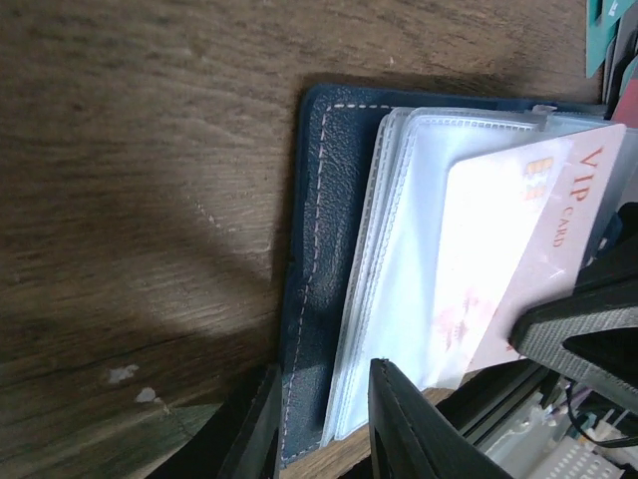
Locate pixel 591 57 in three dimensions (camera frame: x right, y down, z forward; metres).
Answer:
(0.094, -0.065, 0.136)

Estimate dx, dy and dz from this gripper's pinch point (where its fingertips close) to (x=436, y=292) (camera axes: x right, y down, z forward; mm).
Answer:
(29, -21, 8)

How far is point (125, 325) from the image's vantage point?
6.6cm

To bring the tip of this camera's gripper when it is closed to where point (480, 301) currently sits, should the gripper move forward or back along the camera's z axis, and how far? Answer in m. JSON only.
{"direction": "forward", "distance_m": 0.022}

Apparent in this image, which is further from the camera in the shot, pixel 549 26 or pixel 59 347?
pixel 549 26

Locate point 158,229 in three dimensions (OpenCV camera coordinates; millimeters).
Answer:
(-26, -2, 62)

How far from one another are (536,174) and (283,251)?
0.069 metres

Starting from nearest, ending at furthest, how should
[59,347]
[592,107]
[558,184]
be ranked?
[59,347] → [558,184] → [592,107]

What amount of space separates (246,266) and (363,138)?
0.034 metres

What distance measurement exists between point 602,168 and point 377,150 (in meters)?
0.071

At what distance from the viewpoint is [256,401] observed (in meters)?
0.071

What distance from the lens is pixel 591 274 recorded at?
0.451ft

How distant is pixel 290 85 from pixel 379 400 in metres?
0.063

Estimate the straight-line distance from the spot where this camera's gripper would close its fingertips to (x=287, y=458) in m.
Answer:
0.033

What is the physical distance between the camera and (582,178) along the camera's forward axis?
10.5 cm

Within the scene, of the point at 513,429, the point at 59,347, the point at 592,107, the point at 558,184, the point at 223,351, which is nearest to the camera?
the point at 59,347

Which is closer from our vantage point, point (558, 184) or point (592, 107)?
point (558, 184)

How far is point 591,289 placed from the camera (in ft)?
0.443

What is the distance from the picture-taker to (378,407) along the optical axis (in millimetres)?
83

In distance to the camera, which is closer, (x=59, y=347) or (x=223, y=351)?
(x=59, y=347)

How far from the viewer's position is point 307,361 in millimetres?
95

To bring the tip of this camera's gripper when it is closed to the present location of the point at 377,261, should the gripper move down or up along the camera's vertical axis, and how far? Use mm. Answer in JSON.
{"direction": "up", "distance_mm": 30}

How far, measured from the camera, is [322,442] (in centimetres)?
11.4

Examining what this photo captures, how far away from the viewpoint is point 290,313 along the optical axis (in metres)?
0.086

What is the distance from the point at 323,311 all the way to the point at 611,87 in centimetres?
15.4

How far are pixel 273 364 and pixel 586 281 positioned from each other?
0.115 metres

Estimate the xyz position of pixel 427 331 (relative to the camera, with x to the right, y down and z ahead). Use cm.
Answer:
(2.9, 2.5, 11.1)
